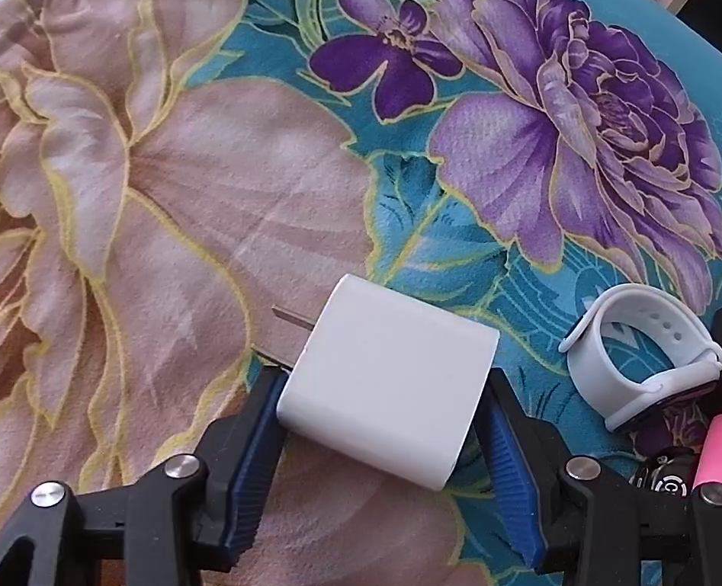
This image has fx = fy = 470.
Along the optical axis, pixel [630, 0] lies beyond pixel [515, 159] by 9 centimeters.
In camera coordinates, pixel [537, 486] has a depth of 7 centimeters.
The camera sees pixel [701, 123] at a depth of 22 centimeters.
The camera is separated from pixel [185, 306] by 13 centimeters.
